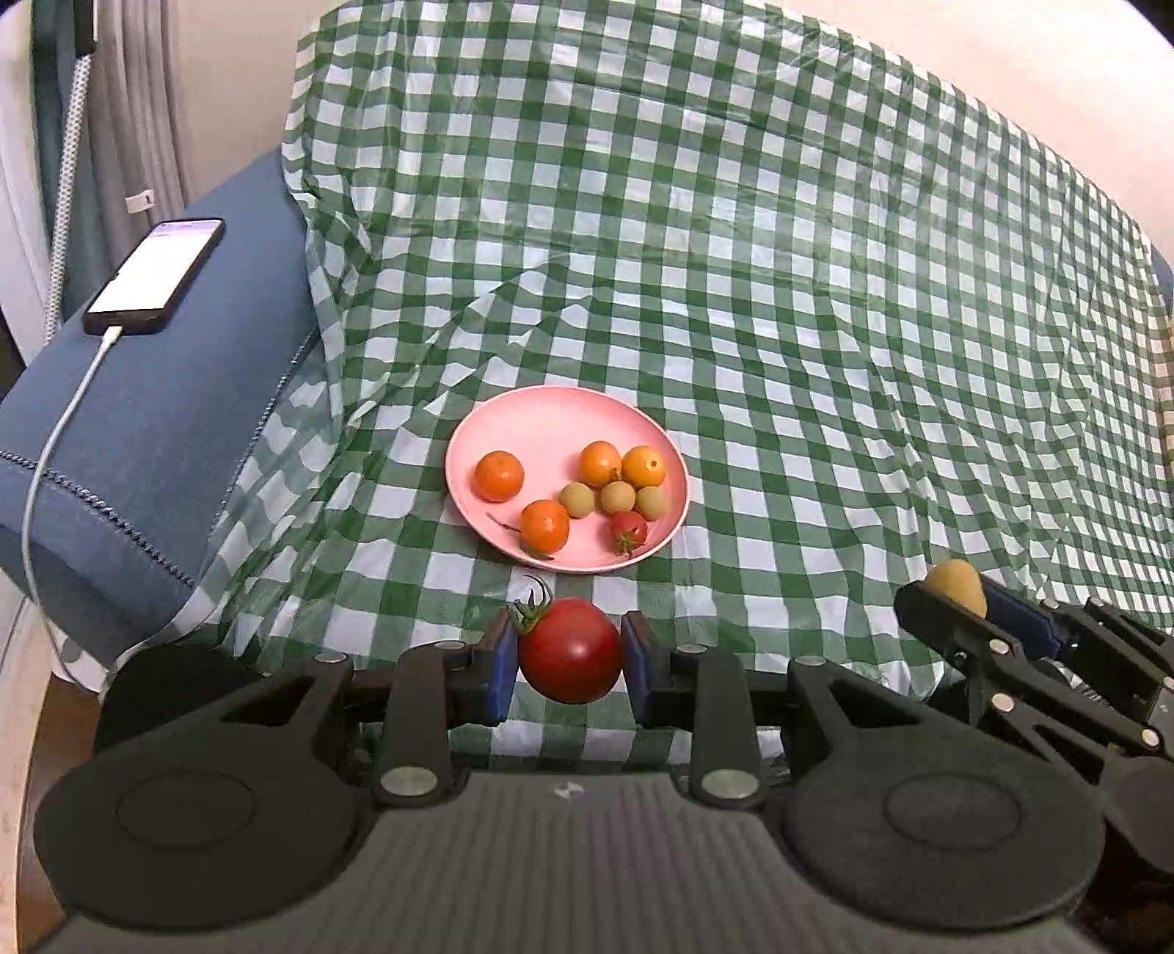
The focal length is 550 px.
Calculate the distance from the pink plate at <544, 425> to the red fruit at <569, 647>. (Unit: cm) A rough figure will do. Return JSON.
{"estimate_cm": 36}
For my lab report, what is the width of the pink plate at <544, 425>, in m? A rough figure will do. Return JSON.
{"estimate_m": 0.20}
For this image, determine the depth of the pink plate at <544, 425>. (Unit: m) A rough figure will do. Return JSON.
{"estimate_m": 0.48}
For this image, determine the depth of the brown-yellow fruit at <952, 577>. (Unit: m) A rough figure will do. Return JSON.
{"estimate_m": 0.16}
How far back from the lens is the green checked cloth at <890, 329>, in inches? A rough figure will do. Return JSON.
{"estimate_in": 26}
